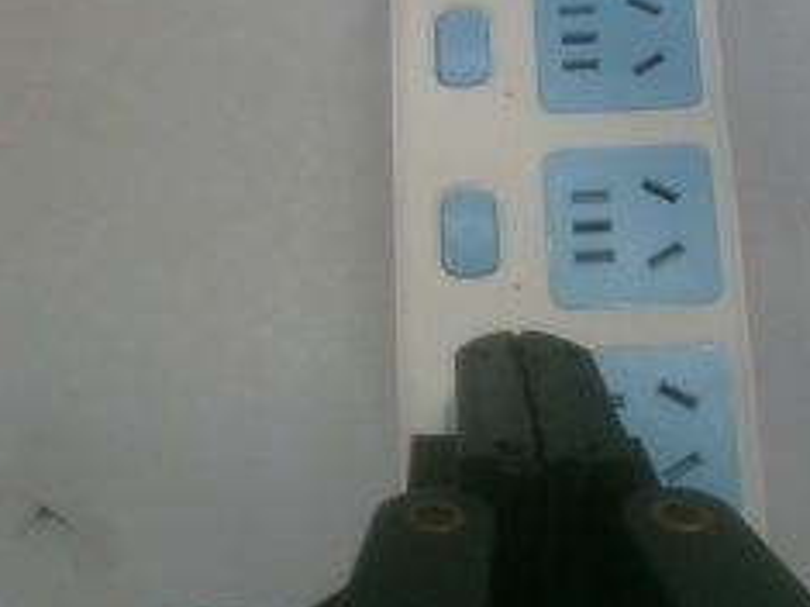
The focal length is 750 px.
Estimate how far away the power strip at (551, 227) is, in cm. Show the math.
Actual span ≈ 6.8 cm
Edge pixels: (396, 230), (734, 225)
Span in the image = √((734 − 396)² + (230 − 225)²) = 338 px
Depth = focal length × actual span / span in the image = 750 × 6.8 / 338 = 15.1 cm
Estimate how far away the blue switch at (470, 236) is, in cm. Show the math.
Actual span ≈ 1.8 cm
Edge pixels: (470, 191), (470, 277)
Span in the image = 277 − 191 = 86 px
Depth = focal length × actual span / span in the image = 750 × 1.8 / 86 = 15.7 cm
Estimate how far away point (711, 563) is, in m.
0.064
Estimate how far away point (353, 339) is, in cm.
18.1
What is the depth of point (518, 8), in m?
0.161
